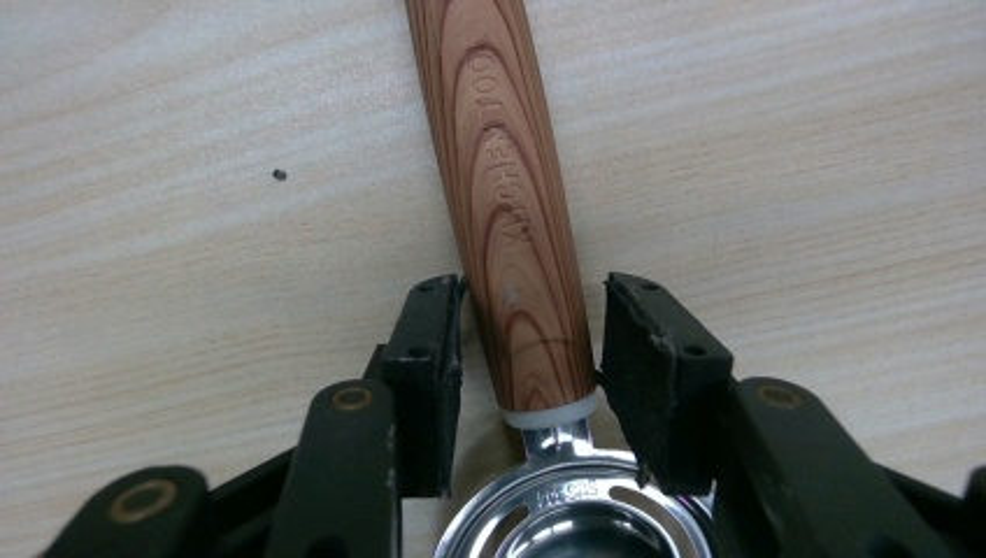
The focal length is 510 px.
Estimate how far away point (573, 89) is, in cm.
10.8
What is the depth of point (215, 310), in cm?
11.4
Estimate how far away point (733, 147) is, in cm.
11.0
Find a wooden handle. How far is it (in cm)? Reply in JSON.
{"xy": [473, 47], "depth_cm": 9.4}
